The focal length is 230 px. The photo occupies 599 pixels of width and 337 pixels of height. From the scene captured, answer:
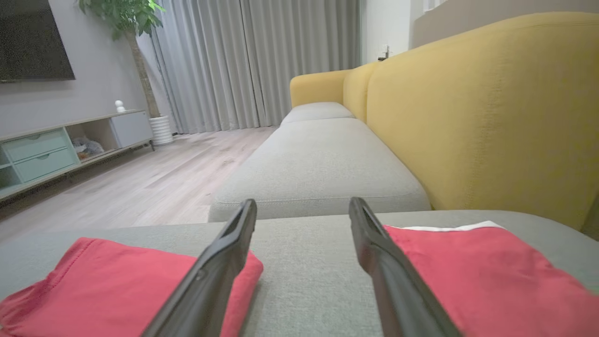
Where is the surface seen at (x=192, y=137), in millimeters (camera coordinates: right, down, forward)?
(-1555, -722, 3327)

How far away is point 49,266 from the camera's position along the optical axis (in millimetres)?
324

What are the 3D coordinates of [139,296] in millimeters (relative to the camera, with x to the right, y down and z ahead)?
(-144, 99, 203)

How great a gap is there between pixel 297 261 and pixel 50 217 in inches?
73.40

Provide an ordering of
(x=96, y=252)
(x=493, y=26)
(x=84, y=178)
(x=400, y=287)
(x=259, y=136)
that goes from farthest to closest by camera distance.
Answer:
(x=259, y=136) → (x=84, y=178) → (x=493, y=26) → (x=96, y=252) → (x=400, y=287)

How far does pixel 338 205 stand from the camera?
0.528 m

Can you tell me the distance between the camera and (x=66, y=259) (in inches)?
9.28

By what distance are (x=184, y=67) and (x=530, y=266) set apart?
4110mm

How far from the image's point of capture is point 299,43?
123.81 inches

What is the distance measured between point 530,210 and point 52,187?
2974 mm

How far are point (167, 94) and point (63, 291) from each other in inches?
159.34

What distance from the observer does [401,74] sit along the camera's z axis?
83.2cm

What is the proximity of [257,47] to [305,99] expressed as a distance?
4.126ft

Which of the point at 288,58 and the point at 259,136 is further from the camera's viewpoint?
the point at 288,58

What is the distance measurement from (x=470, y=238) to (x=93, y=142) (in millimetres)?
2940

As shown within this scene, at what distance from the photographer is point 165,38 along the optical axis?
3.206 m

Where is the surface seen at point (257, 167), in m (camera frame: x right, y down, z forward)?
(-0.130, -0.061, 0.704)

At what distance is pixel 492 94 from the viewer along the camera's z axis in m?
0.410

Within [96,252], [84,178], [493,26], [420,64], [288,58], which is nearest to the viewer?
[96,252]

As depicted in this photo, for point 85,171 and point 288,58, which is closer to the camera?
point 85,171

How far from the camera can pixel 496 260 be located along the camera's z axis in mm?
214

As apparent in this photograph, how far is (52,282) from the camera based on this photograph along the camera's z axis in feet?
0.701
